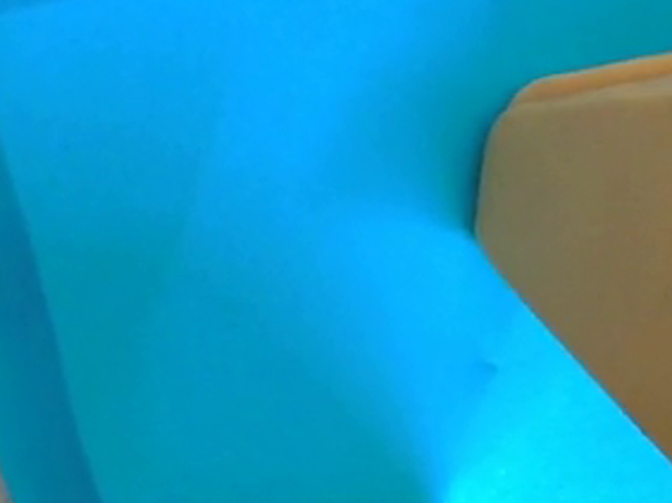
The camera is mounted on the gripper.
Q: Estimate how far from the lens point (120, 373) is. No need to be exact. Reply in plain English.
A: The camera is separated from point (120, 373) by 8 centimetres.
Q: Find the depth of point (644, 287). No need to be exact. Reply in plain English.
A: The camera sees point (644, 287) at a depth of 7 centimetres.
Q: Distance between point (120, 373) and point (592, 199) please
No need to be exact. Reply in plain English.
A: Between point (120, 373) and point (592, 199), the distance is 4 centimetres.
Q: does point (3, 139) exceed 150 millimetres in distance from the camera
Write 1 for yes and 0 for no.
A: 0
